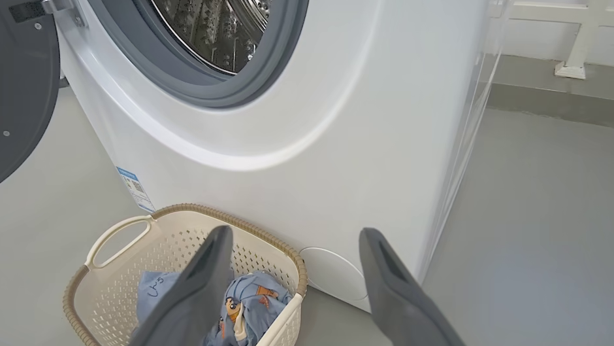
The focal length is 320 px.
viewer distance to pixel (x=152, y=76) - 40.0cm
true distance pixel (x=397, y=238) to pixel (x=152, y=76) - 34.9cm
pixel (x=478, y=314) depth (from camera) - 46.0cm
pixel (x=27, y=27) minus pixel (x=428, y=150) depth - 11.1cm
